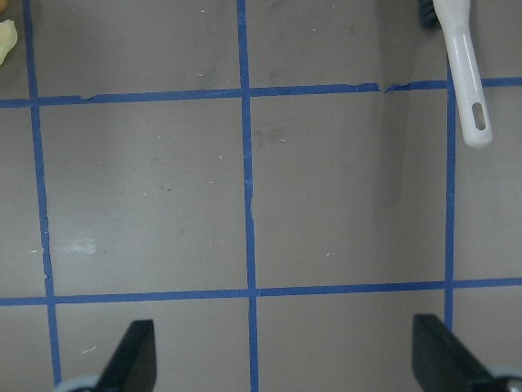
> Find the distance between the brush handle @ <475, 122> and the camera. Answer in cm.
41.0 centimeters
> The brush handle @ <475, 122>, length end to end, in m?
0.121 meters
